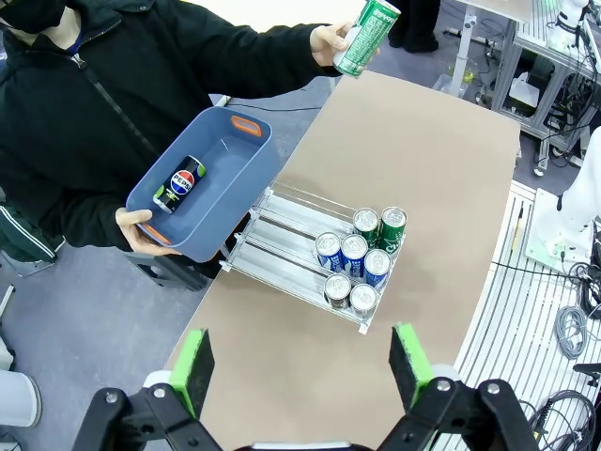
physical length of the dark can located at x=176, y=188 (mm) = 119
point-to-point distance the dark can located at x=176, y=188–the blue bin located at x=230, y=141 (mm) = 166
